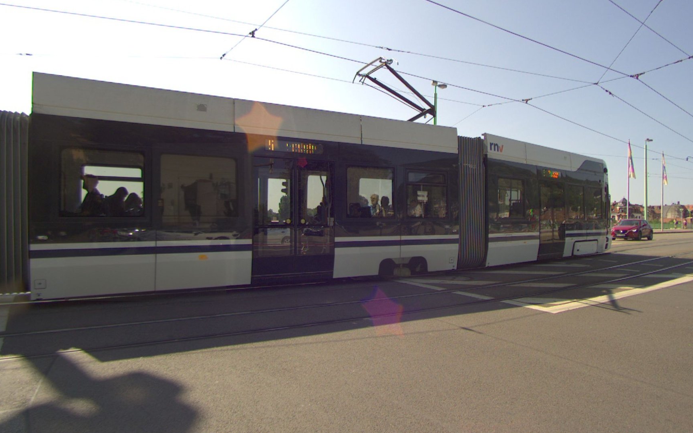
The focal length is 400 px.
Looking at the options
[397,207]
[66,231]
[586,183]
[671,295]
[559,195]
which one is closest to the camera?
[66,231]

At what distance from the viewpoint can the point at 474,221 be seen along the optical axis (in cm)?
1053

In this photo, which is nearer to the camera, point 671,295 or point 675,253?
point 671,295

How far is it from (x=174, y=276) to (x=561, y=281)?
25.9 feet

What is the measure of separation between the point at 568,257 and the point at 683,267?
9.50 ft

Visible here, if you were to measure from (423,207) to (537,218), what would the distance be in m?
4.69

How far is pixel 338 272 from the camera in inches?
334

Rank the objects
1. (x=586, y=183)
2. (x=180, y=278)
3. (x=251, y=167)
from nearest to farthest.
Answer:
(x=180, y=278) → (x=251, y=167) → (x=586, y=183)

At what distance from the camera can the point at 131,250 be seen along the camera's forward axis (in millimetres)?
6539

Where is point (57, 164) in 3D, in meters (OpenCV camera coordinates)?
(-4.56, -0.79, 6.14)

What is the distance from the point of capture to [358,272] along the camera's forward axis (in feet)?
28.6

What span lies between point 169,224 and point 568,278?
8527 millimetres

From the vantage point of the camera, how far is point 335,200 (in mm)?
10175

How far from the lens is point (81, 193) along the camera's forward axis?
6.20 meters

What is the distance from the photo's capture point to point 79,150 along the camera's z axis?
6.15m

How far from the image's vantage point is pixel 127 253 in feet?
21.2

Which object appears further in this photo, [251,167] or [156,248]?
[251,167]

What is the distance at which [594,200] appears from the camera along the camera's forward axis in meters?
15.9

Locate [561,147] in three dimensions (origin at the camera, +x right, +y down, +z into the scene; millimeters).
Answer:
(7200, -2221, 13469)

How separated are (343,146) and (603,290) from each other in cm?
575

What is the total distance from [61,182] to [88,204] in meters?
0.53

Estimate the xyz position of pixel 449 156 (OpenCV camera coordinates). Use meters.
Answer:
(2.53, -1.42, 9.86)

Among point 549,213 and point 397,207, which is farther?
point 549,213
